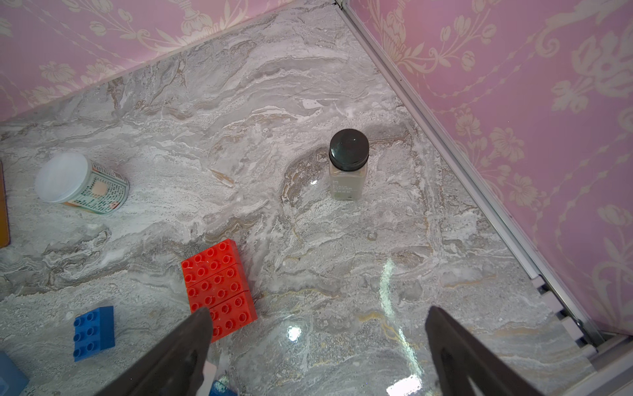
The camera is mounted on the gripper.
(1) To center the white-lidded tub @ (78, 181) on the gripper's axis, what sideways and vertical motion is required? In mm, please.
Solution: 314 millimetres left; 28 millimetres down.
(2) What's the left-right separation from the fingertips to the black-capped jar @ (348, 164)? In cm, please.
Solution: 3.1 centimetres right.
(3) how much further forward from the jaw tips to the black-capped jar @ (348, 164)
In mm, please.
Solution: Roughly 155 millimetres.
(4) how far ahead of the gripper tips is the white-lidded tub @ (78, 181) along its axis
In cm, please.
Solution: Roughly 20.1 centimetres.
